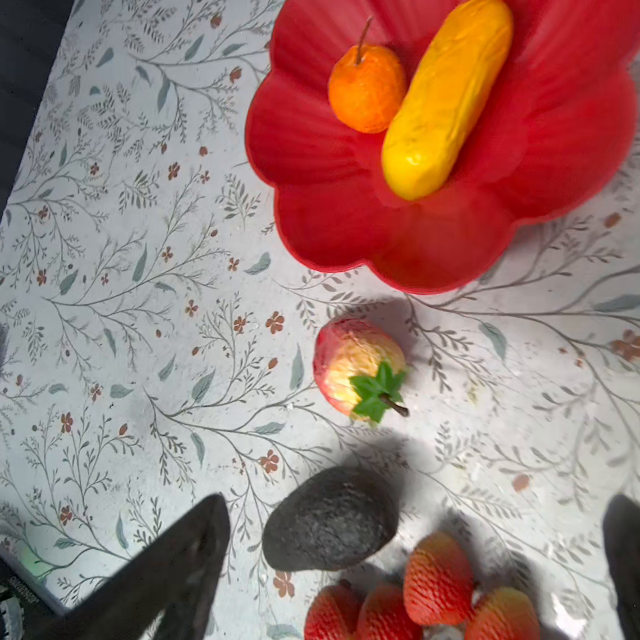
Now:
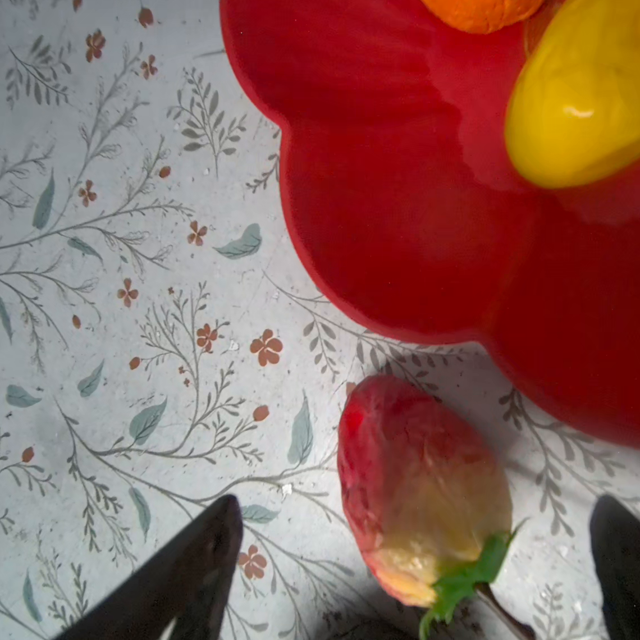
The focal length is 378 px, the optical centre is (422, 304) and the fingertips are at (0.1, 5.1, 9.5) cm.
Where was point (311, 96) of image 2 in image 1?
[291, 173]
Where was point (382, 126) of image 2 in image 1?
[328, 184]
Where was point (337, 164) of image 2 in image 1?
[305, 205]
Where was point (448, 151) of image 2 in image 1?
[366, 192]
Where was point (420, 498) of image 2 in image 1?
[344, 347]
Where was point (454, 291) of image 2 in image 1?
[362, 252]
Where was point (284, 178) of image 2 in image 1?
[277, 216]
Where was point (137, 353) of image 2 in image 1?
[196, 344]
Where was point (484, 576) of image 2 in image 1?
[383, 387]
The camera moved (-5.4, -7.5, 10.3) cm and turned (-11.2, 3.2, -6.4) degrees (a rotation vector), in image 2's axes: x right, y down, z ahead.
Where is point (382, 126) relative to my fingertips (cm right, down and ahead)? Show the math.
In image 1: (328, 184)
Lens distortion: small
Corrected for the turn = (328, 184) rotated by (11.2, -3.2, 6.4) degrees = (315, 81)
Disparity in x = 315 - 382 = -67 px
Pixels from centre = 315 - 422 = -107 px
Depth = (focal length * move right - pixels from centre * move ahead) / disparity = (378 * (-5.4) - (-107) * 10.3) / (-67) = (-2041.2 - (-1102.1)) / (-67) = -939.1 / (-67) = 14.0 cm
Right of the camera: about -1.5 cm
Down from the camera: about -6.2 cm
From the fingertips = (right, down, depth) - fingertips = (-1.5, -6.2, 14.0) - (0.1, 5.1, 9.5) = (-1.6, -11.3, 4.5) cm
Would the fingertips close on that exact spot? no
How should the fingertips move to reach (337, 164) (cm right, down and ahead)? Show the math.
In image 1: (305, 205)
Lens distortion: small, but non-square pixels can throw off triangulation
Depth by eye: about 12.2 cm
Right of the camera: about -2.7 cm
Down from the camera: about -4.2 cm
From the fingertips = (right, down, depth) - fingertips = (-2.7, -4.2, 12.2) - (0.1, 5.1, 9.5) = (-2.8, -9.3, 2.7) cm
Would the fingertips close on that exact spot? no
